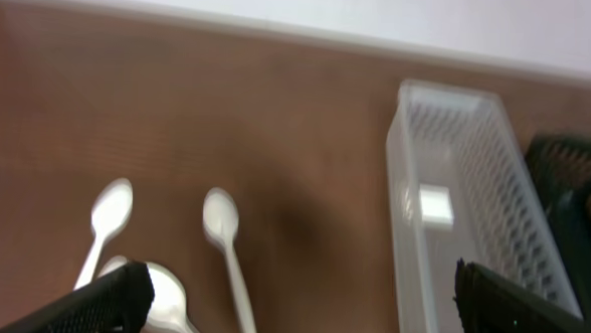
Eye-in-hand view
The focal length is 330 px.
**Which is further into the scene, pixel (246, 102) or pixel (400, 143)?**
pixel (246, 102)

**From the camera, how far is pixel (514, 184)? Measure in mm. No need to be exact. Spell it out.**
three hundred forty millimetres

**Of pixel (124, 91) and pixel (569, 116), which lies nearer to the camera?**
pixel (124, 91)

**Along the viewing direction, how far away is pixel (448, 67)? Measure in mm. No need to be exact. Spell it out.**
five hundred ninety-three millimetres

